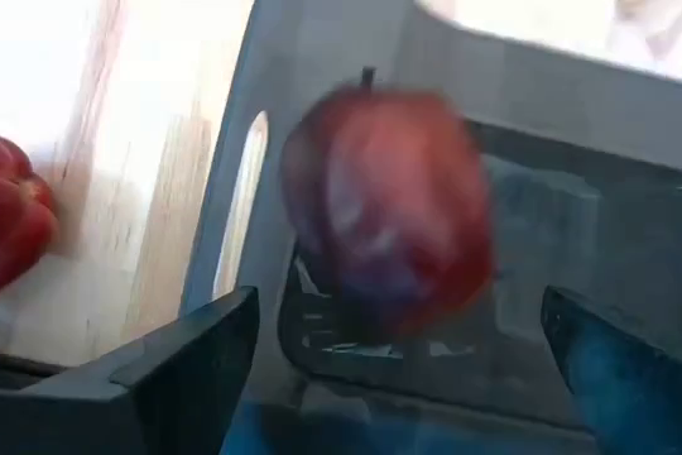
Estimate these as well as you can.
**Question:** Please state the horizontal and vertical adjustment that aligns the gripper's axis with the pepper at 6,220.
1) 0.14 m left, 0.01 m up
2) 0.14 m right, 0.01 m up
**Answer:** 1)

